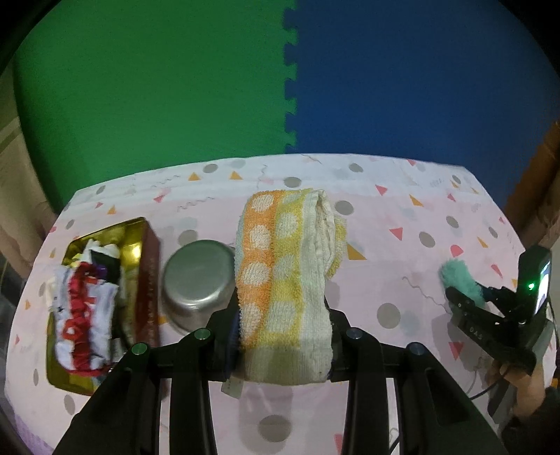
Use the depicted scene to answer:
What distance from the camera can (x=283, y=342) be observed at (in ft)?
0.268

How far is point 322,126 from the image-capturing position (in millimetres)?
399

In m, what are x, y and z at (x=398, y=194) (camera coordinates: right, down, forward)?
(0.225, -0.082, 0.356)

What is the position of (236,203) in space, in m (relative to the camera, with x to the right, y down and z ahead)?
(-0.068, -0.056, 0.341)

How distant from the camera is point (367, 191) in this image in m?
0.355

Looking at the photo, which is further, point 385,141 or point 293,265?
point 385,141

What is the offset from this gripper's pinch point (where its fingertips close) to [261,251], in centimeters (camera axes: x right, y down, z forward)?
(-0.9, -2.7, -1.4)

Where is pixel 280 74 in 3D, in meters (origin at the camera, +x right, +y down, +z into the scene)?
(0.004, -0.301, 0.315)

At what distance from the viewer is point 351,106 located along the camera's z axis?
362mm

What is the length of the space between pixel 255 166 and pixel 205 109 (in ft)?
0.522

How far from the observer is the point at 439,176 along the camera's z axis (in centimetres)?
40.8

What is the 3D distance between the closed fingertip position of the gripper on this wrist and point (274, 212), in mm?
50

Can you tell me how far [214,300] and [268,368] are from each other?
0.135 metres

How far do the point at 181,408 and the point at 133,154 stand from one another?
1.733ft

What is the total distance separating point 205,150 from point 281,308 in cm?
41.8

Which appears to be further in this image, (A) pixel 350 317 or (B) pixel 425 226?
(B) pixel 425 226

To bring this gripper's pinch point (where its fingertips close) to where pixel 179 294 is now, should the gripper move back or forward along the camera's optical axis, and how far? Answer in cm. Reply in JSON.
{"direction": "forward", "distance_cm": 6.7}

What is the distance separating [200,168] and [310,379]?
431 millimetres

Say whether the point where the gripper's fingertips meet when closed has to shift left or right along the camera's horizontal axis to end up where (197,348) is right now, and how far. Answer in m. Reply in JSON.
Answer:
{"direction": "left", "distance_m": 0.029}

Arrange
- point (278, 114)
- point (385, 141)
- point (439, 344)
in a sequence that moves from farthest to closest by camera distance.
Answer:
point (385, 141)
point (278, 114)
point (439, 344)

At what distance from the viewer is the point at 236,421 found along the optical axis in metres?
0.148

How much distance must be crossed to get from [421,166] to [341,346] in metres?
0.527

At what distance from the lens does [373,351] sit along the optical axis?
0.210 feet

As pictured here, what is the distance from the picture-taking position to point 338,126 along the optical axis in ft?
1.303

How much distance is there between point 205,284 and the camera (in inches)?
8.10

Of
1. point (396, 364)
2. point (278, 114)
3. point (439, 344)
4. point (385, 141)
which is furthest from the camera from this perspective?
point (385, 141)
